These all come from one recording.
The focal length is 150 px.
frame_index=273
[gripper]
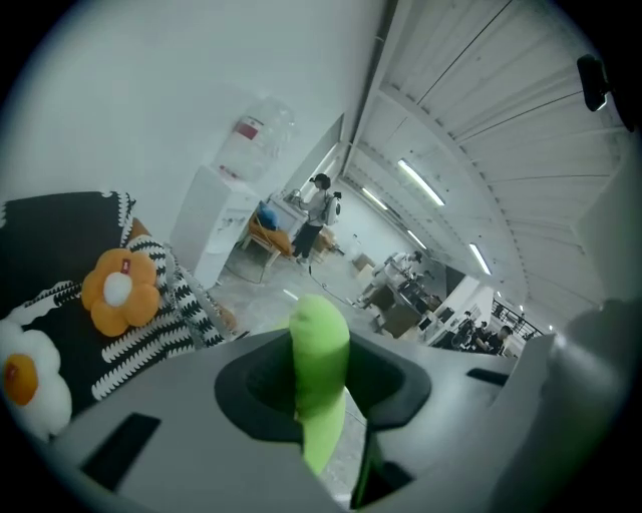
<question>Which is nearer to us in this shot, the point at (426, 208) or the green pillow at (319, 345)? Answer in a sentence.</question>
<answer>That would be the green pillow at (319, 345).</answer>
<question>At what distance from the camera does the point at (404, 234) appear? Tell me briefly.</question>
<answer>Looks like 5.45 m.</answer>
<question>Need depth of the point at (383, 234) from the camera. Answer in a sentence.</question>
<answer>That's 5.54 m.</answer>
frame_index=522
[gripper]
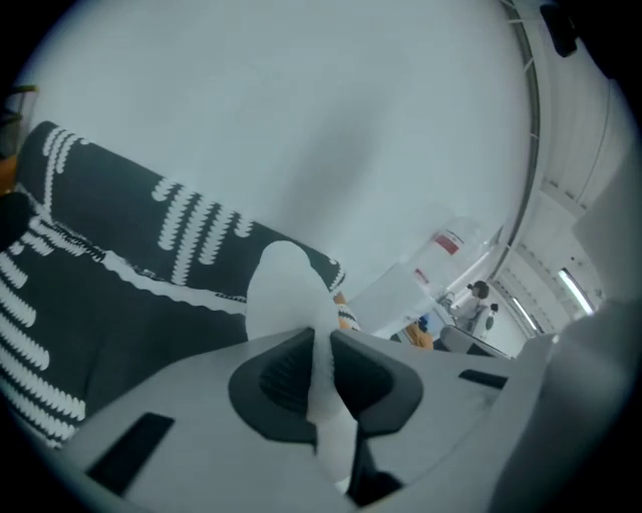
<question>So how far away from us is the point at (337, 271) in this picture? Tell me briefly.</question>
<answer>About 0.69 m.</answer>
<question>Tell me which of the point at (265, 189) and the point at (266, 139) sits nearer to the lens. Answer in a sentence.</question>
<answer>The point at (266, 139) is nearer.</answer>
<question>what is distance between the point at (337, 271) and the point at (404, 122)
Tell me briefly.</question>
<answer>Estimated: 0.65 m.</answer>
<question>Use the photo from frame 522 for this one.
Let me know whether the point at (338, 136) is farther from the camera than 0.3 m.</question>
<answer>yes</answer>
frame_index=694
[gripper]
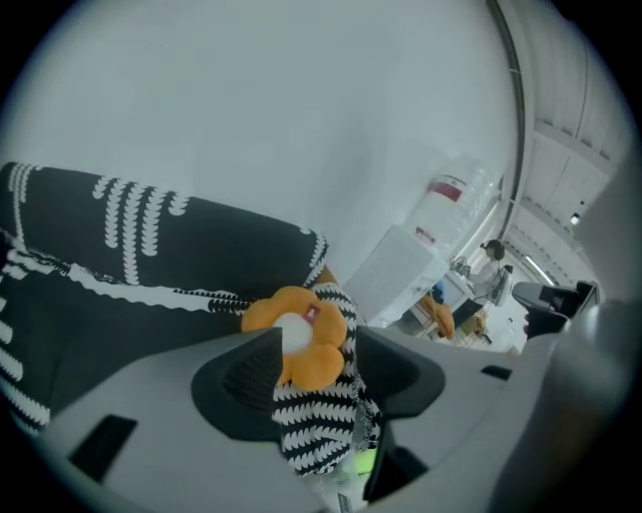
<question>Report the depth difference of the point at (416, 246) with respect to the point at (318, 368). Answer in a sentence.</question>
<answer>The point at (416, 246) is 0.31 m farther back.</answer>
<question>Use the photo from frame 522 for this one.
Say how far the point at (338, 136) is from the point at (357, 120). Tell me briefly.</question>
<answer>0.08 m or so.</answer>
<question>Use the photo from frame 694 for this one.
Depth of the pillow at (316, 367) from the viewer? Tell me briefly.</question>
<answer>Depth: 0.31 m.</answer>
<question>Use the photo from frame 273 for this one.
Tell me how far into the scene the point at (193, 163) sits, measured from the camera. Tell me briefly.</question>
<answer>About 0.57 m from the camera.</answer>
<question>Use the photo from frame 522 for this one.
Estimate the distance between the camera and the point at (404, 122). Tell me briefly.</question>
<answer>Looks like 0.39 m.</answer>
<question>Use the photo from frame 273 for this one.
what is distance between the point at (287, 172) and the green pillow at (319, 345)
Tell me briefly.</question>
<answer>1.96 m</answer>
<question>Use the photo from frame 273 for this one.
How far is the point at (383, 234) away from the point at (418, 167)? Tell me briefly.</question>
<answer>Around 3.21 m, point to point.</answer>
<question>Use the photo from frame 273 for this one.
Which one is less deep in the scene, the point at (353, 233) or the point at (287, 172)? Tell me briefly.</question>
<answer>The point at (287, 172), by the look of it.</answer>
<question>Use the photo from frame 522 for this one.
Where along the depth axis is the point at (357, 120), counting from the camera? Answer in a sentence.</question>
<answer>That's 0.37 m.</answer>
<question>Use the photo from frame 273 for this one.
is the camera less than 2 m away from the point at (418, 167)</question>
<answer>no</answer>
